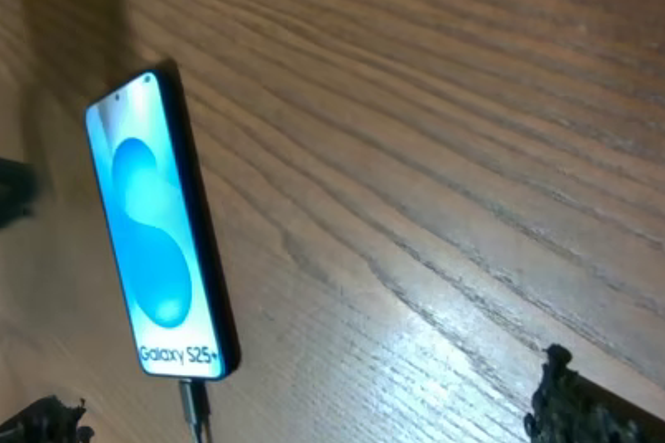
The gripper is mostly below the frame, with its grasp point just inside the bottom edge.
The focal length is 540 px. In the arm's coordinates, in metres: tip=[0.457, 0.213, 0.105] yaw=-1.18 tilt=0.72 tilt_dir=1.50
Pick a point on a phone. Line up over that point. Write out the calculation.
Phone: pixel (143, 146)
Spot straight below the gripper: (487, 303)
Error right in the image ~ -0.169 m
Error up in the image ~ 0.054 m
Image right, in the arm's axes = (cos(yaw), sin(yaw)) = (cos(-1.18), sin(-1.18)) = (0.381, -0.925)
Image up, in the arm's axes = (-sin(yaw), cos(yaw)) = (0.925, 0.381)
Move = error right * image right + error up * image up = -0.169 * (0.381, -0.925) + 0.054 * (0.925, 0.381) = (-0.014, 0.177) m
New position = tip + move = (0.457, 0.213) + (-0.014, 0.177) = (0.443, 0.390) m
Distance to move = sqrt((-0.014)**2 + 0.177**2) = 0.178 m
Lined up to begin with (within 0.02 m)? 0.178 >= 0.02, so no
